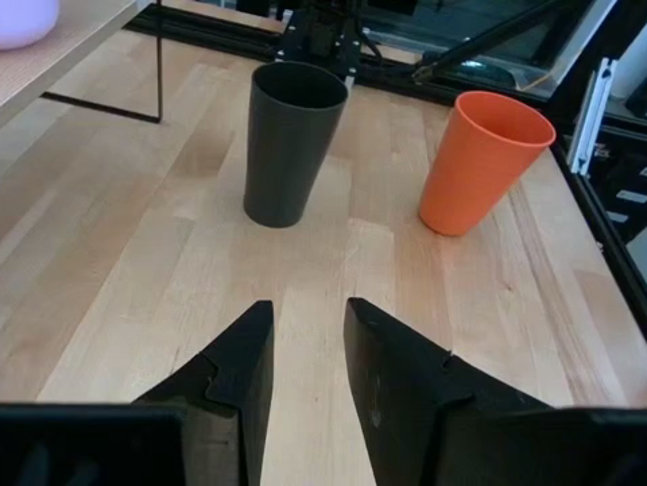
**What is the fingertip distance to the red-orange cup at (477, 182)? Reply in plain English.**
Around 13.2 in, I'd say.

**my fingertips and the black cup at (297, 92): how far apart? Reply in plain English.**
12.1 in away.

